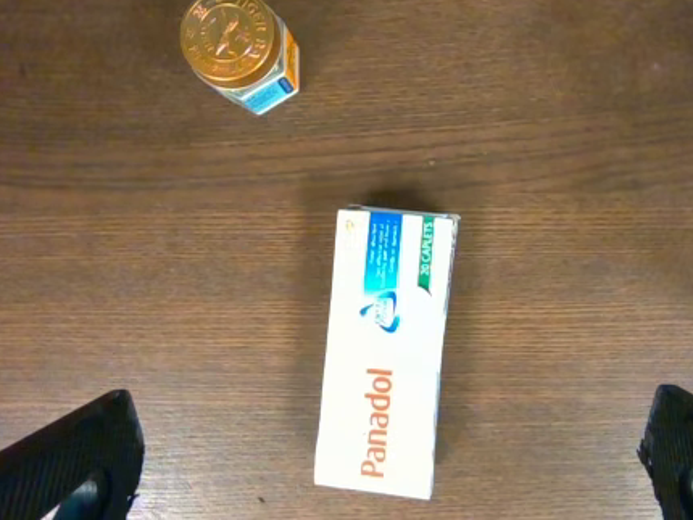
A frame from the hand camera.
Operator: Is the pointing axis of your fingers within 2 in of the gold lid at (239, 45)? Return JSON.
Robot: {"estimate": false}
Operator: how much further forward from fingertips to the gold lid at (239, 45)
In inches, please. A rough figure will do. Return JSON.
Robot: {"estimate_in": 6}
